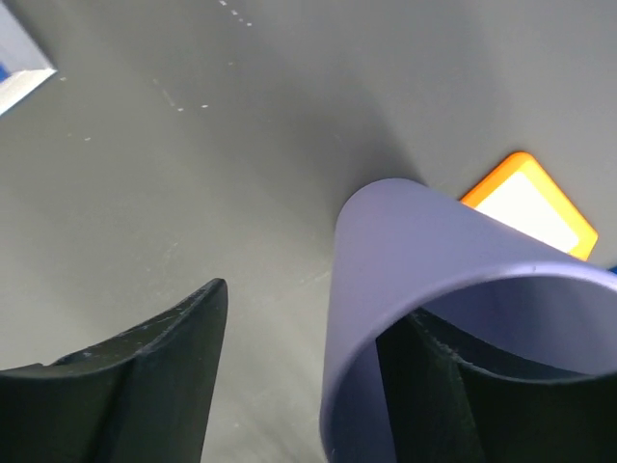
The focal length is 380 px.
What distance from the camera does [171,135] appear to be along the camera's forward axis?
186mm

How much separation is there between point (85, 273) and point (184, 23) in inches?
5.69

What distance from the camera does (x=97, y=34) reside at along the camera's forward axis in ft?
0.552

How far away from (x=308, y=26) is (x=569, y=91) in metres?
0.129

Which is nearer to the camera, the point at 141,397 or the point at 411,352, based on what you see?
the point at 141,397

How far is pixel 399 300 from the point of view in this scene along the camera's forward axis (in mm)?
83

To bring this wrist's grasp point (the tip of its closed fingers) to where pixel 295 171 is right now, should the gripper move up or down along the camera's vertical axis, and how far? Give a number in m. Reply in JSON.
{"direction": "up", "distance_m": 0.053}

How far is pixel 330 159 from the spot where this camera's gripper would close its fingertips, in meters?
0.074

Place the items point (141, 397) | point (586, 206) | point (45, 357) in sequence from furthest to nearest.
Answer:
point (45, 357), point (586, 206), point (141, 397)

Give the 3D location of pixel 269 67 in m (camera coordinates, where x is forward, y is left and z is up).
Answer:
(0.175, 0.018, 0.078)

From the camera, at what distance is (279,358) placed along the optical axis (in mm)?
239

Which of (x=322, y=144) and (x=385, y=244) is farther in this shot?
(x=322, y=144)

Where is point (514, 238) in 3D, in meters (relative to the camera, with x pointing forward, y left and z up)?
(0.099, -0.055, -0.001)

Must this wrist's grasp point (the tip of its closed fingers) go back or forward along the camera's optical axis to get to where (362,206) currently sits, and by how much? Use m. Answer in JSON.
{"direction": "forward", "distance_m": 0.019}

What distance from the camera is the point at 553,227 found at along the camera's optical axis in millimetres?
205

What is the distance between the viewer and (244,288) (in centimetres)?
21.9

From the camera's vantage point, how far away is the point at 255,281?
21.8 centimetres

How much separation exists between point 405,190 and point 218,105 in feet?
0.319

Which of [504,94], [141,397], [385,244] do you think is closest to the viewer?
[141,397]

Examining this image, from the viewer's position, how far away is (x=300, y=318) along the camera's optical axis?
22.8cm

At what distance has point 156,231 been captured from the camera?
205 millimetres

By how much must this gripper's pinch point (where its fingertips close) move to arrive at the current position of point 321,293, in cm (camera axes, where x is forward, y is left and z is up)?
(7.2, -1.1, -1.4)

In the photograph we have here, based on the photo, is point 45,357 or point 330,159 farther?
point 45,357

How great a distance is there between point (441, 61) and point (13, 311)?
27.3cm

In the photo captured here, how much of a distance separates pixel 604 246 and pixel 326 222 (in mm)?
161

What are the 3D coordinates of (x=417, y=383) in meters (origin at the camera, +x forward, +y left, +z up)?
(0.090, -0.026, -0.036)

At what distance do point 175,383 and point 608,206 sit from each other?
0.763 feet
